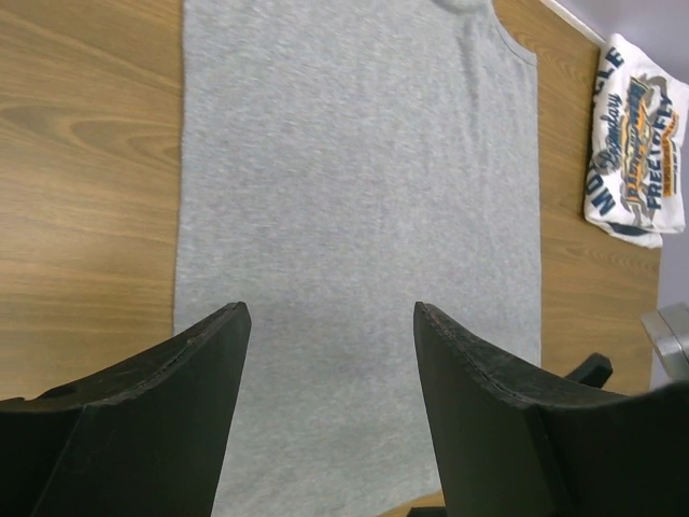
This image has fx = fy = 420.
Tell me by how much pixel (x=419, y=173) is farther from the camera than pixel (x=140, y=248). Approx. 5.2 inches.
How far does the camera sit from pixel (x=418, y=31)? Approx. 16.5 inches.
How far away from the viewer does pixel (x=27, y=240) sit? Approx. 10.2 inches.
